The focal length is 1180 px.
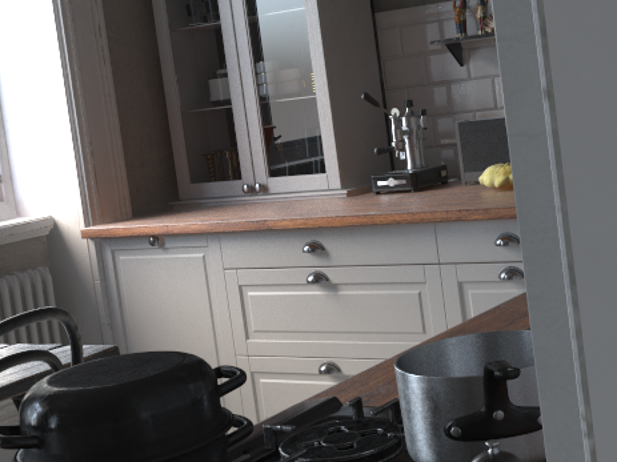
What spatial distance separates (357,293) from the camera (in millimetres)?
3771

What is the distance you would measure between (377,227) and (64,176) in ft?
4.61

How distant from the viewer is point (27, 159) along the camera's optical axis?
461cm

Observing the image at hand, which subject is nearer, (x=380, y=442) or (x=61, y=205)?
(x=380, y=442)

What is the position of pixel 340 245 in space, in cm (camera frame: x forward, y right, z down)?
(377, 10, 5)

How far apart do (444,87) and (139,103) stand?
122 cm

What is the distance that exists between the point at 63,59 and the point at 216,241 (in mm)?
948

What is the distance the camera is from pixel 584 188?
1.46 feet

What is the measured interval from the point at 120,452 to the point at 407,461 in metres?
0.37

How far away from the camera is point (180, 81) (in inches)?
185

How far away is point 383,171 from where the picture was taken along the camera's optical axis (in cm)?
451

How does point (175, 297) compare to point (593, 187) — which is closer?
point (593, 187)

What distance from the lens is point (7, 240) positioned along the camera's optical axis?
4455 millimetres

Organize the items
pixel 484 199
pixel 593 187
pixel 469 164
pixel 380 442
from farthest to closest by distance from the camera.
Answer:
1. pixel 469 164
2. pixel 484 199
3. pixel 380 442
4. pixel 593 187

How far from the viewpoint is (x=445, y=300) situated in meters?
3.57

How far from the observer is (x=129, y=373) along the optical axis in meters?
1.04

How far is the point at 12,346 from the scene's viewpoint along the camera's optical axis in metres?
2.97

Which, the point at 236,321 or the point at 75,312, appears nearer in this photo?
the point at 236,321

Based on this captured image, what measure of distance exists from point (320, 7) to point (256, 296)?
1062mm

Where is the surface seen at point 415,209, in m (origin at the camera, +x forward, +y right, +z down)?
(3.57, 0.32, -0.06)

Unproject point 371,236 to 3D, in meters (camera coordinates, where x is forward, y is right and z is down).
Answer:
(3.70, 0.20, 0.02)

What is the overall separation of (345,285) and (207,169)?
3.62 feet

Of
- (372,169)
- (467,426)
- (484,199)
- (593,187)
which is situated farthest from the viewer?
(372,169)
